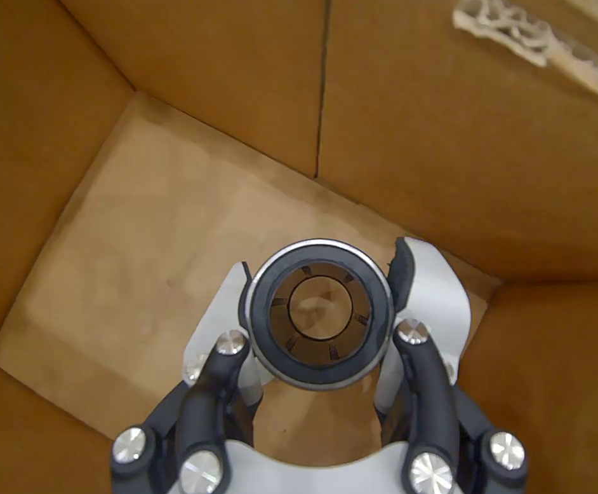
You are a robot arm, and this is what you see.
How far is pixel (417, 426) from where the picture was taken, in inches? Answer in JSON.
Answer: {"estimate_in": 2.4}
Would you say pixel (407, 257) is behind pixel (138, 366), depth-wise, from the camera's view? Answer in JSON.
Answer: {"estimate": false}
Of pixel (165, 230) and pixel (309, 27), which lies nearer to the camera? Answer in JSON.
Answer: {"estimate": "pixel (309, 27)"}
